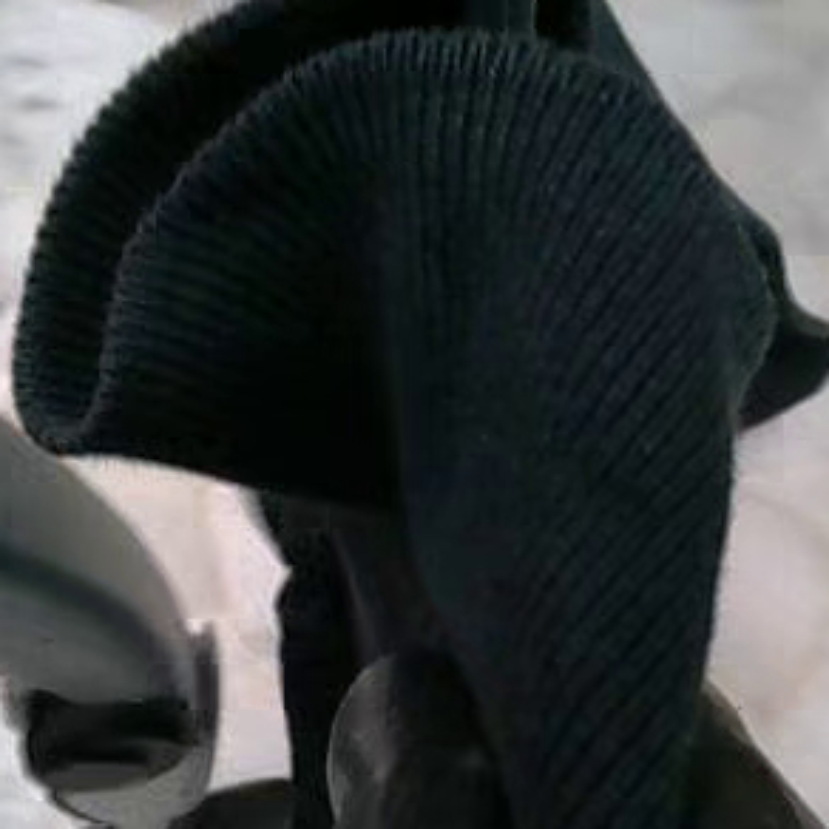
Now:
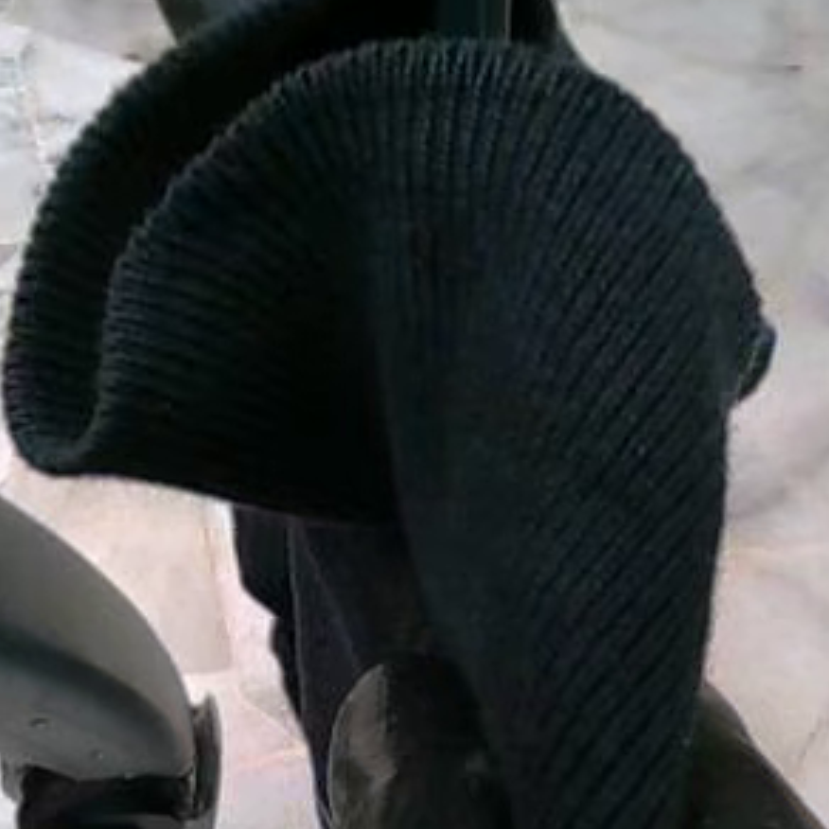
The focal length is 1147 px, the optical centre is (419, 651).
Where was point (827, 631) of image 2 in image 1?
[816, 556]
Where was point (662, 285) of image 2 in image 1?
on the gripper
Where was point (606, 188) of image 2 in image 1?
on the gripper
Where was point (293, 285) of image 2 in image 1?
on the gripper
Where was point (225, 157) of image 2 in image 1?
on the gripper
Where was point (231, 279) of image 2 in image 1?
on the gripper
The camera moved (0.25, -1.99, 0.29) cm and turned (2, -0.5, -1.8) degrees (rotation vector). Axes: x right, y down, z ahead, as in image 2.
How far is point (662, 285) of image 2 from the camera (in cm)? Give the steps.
Same point in image 1: it moves with the camera, so can't triangulate
Depth by eye ≈ 6.2 cm
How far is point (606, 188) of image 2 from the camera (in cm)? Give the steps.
Same point in image 1: it moves with the camera, so can't triangulate
Depth by eye ≈ 6.2 cm
